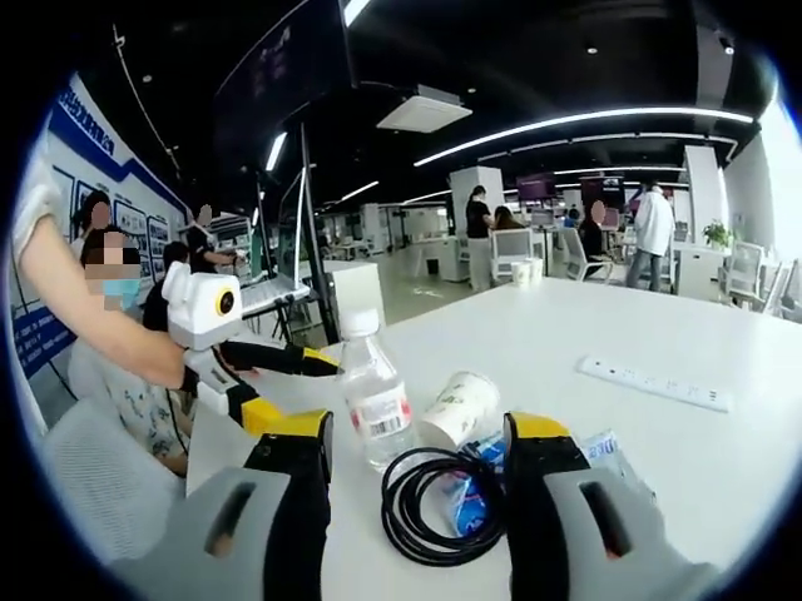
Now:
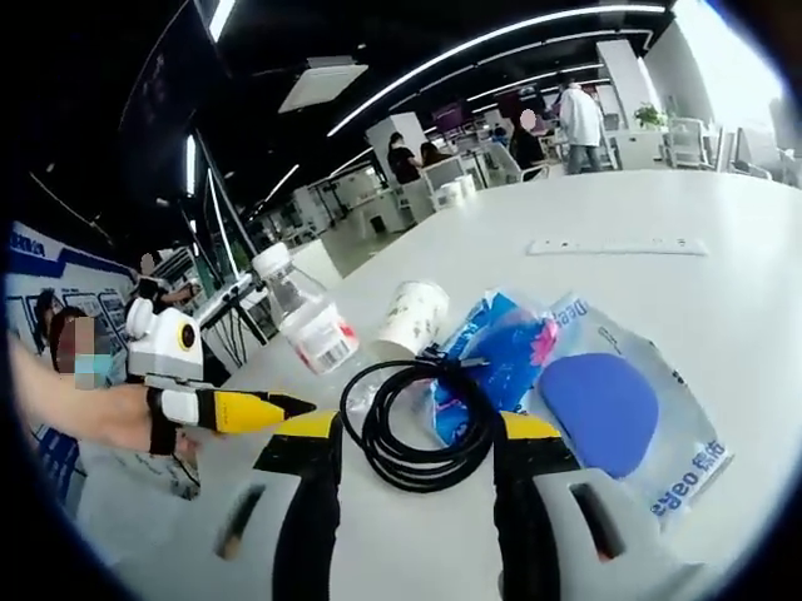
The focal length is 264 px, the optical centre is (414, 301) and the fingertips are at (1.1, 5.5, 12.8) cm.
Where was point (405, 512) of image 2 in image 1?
[405, 576]
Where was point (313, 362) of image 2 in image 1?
[364, 426]
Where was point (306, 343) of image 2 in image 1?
[365, 410]
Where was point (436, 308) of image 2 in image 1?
[487, 408]
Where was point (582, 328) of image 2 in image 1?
[604, 466]
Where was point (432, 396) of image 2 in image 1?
[464, 491]
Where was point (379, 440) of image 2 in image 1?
[405, 514]
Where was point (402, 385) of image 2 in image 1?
[439, 473]
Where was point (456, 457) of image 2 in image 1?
[465, 548]
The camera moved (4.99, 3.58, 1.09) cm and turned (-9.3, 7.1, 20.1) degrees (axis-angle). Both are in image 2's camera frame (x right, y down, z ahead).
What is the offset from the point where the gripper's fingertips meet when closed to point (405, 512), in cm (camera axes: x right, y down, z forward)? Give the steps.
Match in image 1: (405, 576)
Lens distortion: too large to triangulate
Depth by eye ≈ 14.1 cm
Right of the camera ≈ -0.7 cm
Down from the camera ≈ 14.8 cm
Offset = (right, down, depth) − fingertips = (-0.7, 14.8, 14.1) − (1.1, 5.5, 12.8) = (-1.8, 9.3, 1.3) cm
Is that point where the fingertips would close? no
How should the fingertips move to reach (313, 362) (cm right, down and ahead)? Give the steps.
Match in image 1: (364, 426)
Lens distortion: too large to triangulate
Depth by eye ≈ 20.8 cm
Right of the camera ≈ -8.6 cm
Down from the camera ≈ 5.1 cm
Offset = (right, down, depth) − fingertips = (-8.6, 5.1, 20.8) − (1.1, 5.5, 12.8) = (-9.7, -0.4, 8.0) cm
Is that point where the fingertips would close? no
